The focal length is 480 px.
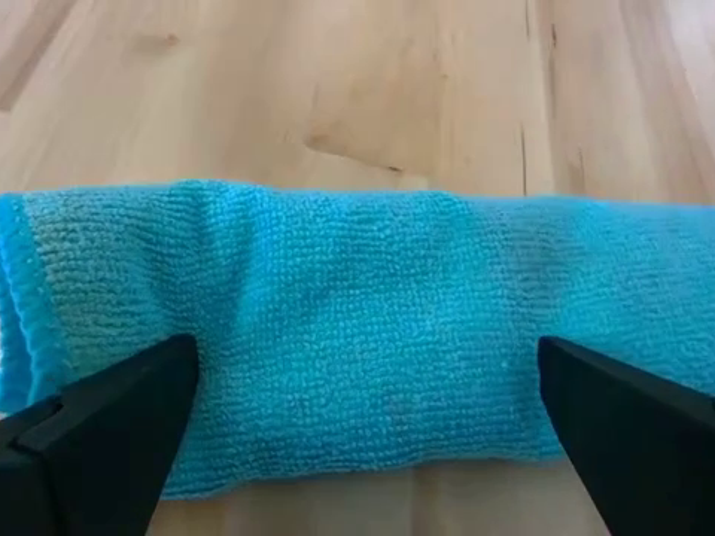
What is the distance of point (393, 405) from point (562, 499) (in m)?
0.06

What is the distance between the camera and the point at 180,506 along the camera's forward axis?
0.336 ft

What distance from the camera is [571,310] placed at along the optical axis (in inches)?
4.63

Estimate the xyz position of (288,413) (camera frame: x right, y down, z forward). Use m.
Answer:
(-0.014, 0.029, 0.097)

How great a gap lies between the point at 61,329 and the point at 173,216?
0.03 m

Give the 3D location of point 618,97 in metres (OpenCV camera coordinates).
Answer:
(0.106, -0.070, 0.204)

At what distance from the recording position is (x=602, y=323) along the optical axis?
0.389 feet

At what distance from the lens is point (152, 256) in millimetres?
98

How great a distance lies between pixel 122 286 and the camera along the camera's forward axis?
0.305 feet

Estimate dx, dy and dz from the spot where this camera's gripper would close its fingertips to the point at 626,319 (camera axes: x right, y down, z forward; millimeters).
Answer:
(63, -8, 12)

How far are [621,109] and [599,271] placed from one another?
4.34 inches

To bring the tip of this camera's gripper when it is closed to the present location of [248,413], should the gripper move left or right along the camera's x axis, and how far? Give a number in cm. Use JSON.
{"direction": "left", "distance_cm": 2.5}

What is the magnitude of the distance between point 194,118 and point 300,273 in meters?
0.07

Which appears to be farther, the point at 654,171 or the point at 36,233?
the point at 654,171

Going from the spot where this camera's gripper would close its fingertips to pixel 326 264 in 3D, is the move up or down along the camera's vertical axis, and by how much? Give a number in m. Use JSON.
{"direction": "up", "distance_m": 0.021}

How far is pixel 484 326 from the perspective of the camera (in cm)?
11.1

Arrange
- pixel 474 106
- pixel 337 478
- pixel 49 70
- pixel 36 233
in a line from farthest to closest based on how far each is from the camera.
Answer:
pixel 474 106 > pixel 49 70 > pixel 337 478 > pixel 36 233

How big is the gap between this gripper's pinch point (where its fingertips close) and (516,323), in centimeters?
3.5

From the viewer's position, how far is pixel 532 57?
7.94 inches

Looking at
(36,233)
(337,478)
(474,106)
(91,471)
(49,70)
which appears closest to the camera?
(91,471)

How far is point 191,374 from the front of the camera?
0.10m

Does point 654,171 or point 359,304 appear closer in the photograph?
point 359,304

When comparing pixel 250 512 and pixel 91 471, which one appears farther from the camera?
pixel 250 512

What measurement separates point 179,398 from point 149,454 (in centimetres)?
1.4

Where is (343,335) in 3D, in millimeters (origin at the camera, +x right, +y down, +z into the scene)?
(-3, 15, 104)

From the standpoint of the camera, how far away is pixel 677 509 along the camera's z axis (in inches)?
2.86

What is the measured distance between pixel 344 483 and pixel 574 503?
61 mm
